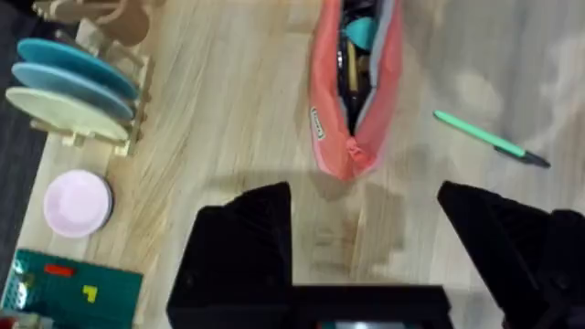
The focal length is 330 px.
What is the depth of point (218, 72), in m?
0.426
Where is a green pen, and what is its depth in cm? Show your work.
Pixel: (505, 146)
Opposite edges: (433, 112), (547, 167)
Apparent size = √((547 - 433)² + (167 - 112)²) = 127 px
Real size ≈ 14.7 cm
Depth = focal length × real size / apparent size = 330 × 14.7 / 127 = 38.2 cm
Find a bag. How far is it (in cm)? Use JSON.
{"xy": [338, 141], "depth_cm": 33.2}
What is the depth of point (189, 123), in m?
0.420
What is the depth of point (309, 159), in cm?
41.0
